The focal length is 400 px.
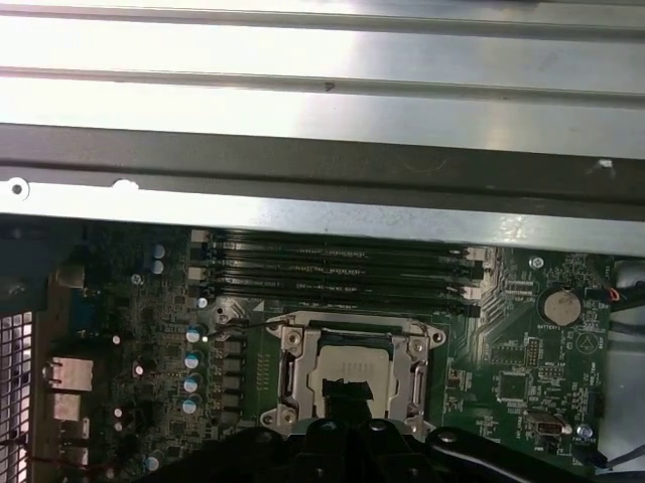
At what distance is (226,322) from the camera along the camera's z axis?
0.23 meters

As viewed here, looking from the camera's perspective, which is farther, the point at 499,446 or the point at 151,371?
the point at 151,371

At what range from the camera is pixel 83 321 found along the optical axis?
23.1cm

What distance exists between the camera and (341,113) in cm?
25.1

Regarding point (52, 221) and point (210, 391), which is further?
point (210, 391)

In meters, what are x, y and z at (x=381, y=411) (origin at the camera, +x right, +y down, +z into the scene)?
(0.033, 0.093, 0.224)

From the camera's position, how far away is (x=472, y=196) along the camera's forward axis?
7.9cm

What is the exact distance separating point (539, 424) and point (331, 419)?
6.30 inches

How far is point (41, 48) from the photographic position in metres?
0.24

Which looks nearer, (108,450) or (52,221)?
(52,221)

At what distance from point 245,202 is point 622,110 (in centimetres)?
26.7

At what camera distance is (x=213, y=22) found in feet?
0.81

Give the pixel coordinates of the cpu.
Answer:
(328, 373)

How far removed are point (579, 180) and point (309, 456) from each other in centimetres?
8.5

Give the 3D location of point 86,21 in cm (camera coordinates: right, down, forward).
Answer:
(-14.7, -14.1, 24.6)

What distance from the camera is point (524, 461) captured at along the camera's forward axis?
0.321 feet

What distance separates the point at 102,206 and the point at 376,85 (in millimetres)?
210

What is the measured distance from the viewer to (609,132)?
0.24 m
